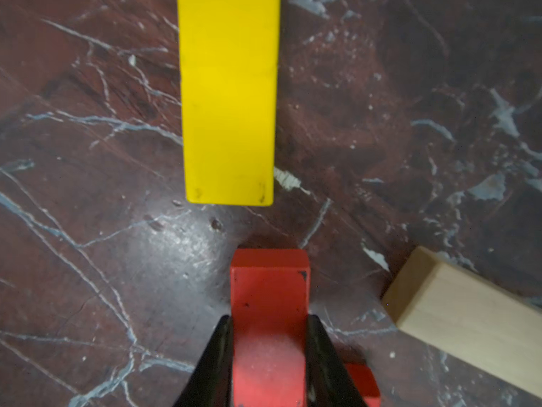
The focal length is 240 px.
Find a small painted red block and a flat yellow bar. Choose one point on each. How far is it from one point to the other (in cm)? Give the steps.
Small painted red block: at (270, 276), depth ~ 8.6 cm
Flat yellow bar: at (229, 93), depth ~ 7.4 cm
Offset across the image ~ 5.8 cm
Depth offset = 8.6 - 7.4 = 1.2 cm
Straight-line distance = sqrt(offset across the image**2 + depth offset**2) = sqrt(5.8**2 + 1.2**2) = 5.9 cm
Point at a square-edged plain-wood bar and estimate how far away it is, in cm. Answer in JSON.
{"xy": [484, 323], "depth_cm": 9.0}
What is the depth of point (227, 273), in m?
0.103
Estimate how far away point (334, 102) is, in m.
0.088
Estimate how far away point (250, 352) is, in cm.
9.2
